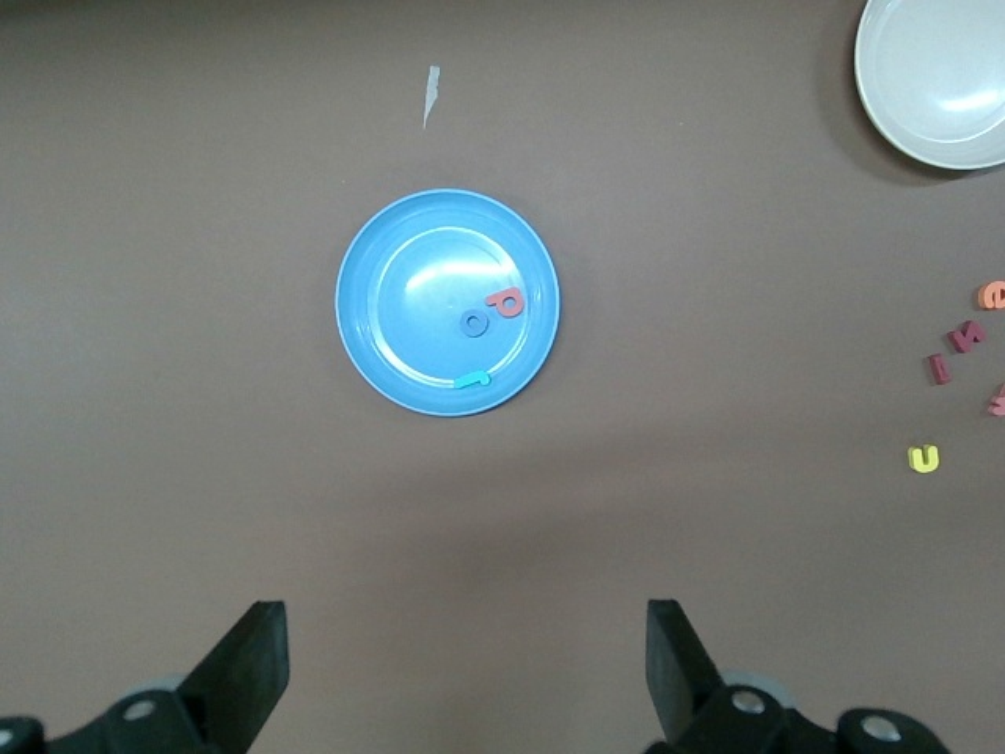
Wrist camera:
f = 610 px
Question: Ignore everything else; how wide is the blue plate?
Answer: Around 19.8 cm.

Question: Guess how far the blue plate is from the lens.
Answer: Around 55.0 cm.

